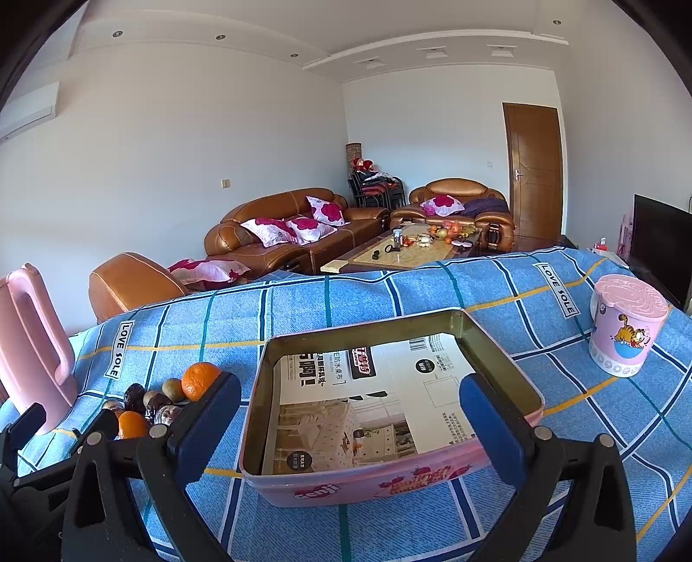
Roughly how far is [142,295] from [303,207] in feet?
7.67

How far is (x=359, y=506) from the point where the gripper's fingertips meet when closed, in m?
0.10

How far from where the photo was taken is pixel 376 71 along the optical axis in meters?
3.16

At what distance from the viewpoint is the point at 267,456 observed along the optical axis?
17.2 centimetres

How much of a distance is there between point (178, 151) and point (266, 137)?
1178 millimetres

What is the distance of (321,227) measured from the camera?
2.56 metres

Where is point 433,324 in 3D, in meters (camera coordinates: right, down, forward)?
(0.089, 0.028, 0.270)

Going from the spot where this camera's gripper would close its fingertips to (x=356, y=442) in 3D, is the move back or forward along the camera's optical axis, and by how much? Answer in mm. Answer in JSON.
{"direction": "forward", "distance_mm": 57}

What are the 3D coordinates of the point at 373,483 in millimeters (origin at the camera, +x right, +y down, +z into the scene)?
(14, 108, 127)

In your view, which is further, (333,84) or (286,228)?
(333,84)

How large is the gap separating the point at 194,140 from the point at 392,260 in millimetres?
2207

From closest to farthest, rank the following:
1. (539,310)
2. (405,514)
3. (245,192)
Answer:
(405,514), (539,310), (245,192)

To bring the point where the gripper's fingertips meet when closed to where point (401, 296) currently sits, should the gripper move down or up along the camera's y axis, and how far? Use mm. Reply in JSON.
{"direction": "up", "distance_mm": 38}

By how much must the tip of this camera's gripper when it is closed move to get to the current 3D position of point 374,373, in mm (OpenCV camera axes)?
(24, 38, 124)

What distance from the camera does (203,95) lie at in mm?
1807

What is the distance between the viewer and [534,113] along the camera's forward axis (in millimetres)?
2506

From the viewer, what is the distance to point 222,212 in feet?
7.81

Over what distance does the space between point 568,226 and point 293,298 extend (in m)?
4.45

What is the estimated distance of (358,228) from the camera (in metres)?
2.83

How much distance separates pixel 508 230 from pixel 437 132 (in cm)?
198.7

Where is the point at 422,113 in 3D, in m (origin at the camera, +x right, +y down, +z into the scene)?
(1.159, -2.900, 3.333)

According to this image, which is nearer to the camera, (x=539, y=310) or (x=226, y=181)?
(x=539, y=310)

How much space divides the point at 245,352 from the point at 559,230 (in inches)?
180.00

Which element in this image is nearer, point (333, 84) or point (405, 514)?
point (405, 514)

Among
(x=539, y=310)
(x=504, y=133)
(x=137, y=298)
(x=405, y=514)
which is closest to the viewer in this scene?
(x=405, y=514)

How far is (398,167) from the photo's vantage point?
3.88m

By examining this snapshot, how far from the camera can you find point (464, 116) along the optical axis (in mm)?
3071
